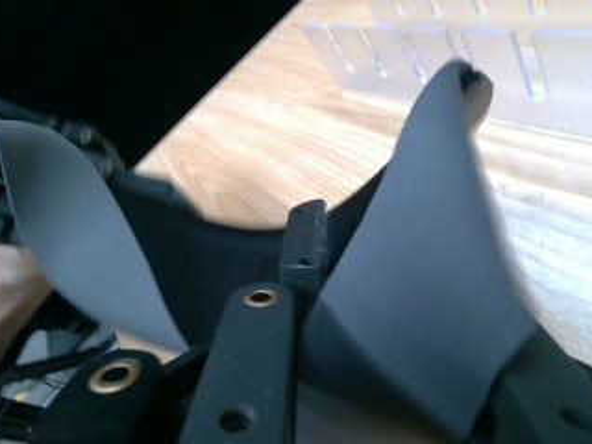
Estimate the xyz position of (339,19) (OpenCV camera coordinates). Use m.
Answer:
(0.048, -0.220, 0.433)

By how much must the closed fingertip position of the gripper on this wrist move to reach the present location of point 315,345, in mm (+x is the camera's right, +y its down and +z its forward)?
(-12, 17, -34)

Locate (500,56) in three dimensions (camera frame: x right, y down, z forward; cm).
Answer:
(10.2, -8.3, 19.4)

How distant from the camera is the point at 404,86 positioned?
277mm

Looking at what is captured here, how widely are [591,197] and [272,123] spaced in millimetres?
270

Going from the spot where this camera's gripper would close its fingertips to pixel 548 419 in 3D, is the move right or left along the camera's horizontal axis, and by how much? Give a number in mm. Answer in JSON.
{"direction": "right", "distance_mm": 16}

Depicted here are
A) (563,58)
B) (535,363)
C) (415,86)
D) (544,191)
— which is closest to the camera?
(535,363)

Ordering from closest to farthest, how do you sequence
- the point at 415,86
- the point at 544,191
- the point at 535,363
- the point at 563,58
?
the point at 535,363
the point at 563,58
the point at 544,191
the point at 415,86

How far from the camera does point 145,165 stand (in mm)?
485

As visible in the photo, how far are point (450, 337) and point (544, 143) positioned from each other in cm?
19.0

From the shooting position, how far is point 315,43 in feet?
1.045

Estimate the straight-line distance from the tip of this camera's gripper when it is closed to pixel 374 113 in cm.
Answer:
21.9

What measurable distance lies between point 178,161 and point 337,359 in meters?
0.404

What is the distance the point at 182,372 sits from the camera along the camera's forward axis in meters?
0.068

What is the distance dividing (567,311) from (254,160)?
0.879 feet

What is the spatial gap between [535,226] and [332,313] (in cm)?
15.7

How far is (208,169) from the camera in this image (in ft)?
1.309

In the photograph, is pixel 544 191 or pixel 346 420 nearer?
pixel 346 420

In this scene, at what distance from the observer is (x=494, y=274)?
0.235 ft

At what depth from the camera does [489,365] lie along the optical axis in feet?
0.206

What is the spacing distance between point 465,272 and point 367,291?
1.9cm

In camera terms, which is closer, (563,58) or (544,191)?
(563,58)

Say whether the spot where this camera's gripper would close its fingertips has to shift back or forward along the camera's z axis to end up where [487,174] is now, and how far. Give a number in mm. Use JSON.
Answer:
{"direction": "forward", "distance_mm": 109}

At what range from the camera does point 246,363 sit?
0.060 m

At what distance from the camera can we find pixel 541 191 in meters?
0.197

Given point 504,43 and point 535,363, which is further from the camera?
point 504,43

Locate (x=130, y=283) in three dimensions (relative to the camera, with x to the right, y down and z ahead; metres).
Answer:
(-0.049, 0.018, 0.122)
